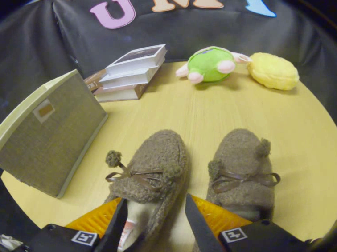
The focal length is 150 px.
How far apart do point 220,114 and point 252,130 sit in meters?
0.081

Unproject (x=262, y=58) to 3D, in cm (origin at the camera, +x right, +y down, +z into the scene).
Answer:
(28.1, -24.2, 32.2)

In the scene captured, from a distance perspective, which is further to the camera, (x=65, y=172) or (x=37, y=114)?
(x=65, y=172)

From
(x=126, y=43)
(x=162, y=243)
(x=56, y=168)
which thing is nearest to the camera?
(x=162, y=243)

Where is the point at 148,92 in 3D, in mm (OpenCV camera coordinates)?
(-58, -117, 429)

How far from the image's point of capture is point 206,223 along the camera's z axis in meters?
0.077

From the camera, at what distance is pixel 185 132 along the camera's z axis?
28.3cm

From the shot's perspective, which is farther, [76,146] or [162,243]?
[76,146]

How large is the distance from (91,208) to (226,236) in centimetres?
23.2

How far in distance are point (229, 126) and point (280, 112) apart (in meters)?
0.150

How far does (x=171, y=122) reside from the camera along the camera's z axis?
1.025 feet

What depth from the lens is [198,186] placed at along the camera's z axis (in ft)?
0.648

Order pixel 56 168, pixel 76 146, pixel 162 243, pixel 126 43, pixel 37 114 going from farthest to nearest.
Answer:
pixel 126 43
pixel 76 146
pixel 56 168
pixel 37 114
pixel 162 243

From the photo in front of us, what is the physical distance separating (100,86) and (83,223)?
477mm

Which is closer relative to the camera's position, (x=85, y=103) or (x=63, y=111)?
(x=63, y=111)

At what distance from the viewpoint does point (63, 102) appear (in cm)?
23.9

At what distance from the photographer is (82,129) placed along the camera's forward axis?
0.298 metres

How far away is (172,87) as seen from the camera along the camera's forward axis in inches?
16.66

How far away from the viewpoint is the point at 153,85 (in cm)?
45.7

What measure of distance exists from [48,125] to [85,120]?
106 mm

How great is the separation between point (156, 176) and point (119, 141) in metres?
0.181

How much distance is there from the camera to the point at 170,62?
0.740 m

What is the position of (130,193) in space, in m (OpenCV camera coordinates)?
(-0.039, 0.078, 0.131)
